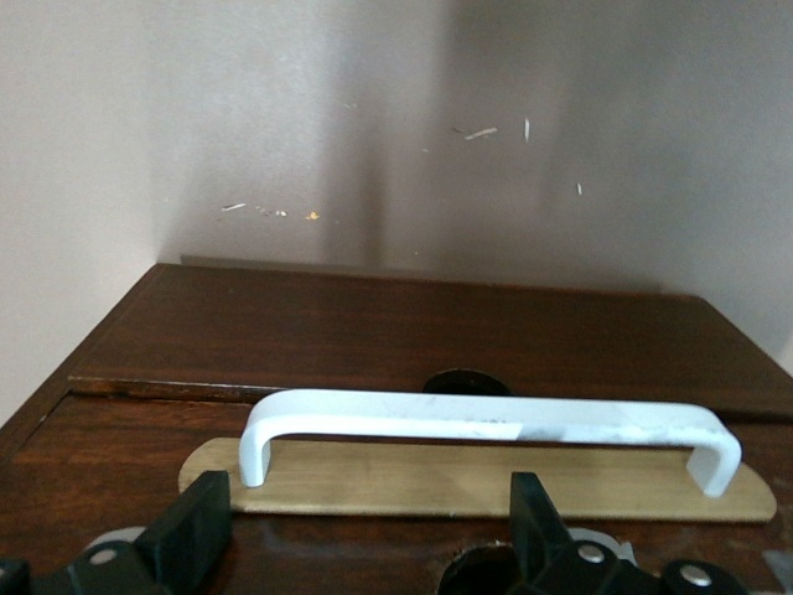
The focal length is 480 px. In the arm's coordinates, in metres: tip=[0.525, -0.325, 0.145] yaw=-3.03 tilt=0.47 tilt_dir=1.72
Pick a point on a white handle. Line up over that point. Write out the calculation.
White handle: pixel (304, 409)
Where the gripper would land: (370, 484)
Error right in the image ≈ -0.018 m
Error up in the image ≈ 0.038 m
Image right, in the arm's axes = (cos(yaw), sin(yaw)) = (cos(-3.03), sin(-3.03)) = (-0.994, -0.111)
Image up, in the arm's axes = (-sin(yaw), cos(yaw)) = (0.111, -0.994)
Move = error right × image right + error up × image up = -0.018 × (-0.994, -0.111) + 0.038 × (0.111, -0.994) = (0.022, -0.036) m
New position = tip + move = (0.525, -0.325) + (0.022, -0.036) = (0.547, -0.361) m
Distance to move = √(0.022² + (-0.036)²) = 0.042 m
Lined up to begin with (within 0.02 m)? 0.042 ≥ 0.02, so no
